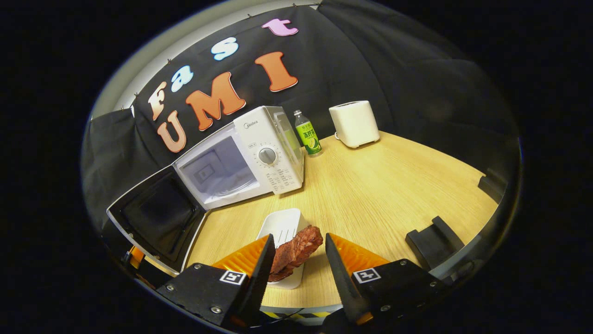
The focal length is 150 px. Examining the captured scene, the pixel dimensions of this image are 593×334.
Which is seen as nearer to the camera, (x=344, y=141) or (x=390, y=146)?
(x=390, y=146)

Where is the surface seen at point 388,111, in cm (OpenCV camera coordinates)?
(50.8, -37.8, 64.8)

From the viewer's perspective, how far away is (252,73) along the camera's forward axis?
0.594 meters

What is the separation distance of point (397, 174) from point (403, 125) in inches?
23.04

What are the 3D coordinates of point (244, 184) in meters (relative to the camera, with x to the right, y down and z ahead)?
(-0.178, 0.053, 0.464)

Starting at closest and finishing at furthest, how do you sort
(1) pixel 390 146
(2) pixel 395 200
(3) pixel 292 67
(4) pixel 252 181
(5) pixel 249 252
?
(5) pixel 249 252 < (2) pixel 395 200 < (1) pixel 390 146 < (4) pixel 252 181 < (3) pixel 292 67

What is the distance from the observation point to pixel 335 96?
653 millimetres

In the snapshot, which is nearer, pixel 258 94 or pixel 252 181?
pixel 252 181

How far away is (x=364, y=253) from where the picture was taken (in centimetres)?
9.4

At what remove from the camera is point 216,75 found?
1.872ft

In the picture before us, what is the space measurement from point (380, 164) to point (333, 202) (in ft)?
0.538

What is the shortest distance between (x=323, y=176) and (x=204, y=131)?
778mm

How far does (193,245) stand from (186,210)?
0.533ft

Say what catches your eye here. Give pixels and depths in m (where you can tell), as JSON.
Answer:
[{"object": "reddish meat strip", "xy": [294, 253], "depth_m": 0.129}, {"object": "pale table", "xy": [393, 185], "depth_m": 0.243}, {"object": "smooth white plastic tray", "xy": [282, 228]}, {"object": "white microwave oven", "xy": [259, 153], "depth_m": 0.330}]

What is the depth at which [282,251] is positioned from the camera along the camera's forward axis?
14.2cm

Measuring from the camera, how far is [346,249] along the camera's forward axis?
0.104 metres

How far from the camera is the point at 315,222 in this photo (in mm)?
260

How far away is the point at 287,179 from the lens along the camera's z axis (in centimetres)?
36.3
